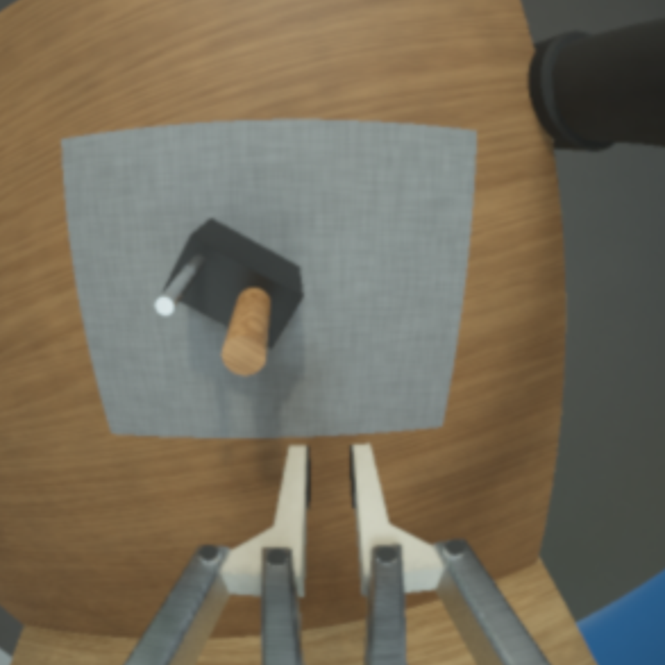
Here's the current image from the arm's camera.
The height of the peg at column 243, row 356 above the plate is 5.8 cm.
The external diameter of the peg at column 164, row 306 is 0.7 cm.
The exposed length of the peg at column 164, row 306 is 6.3 cm.
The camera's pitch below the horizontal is 65°.
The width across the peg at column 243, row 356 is 1.7 cm.
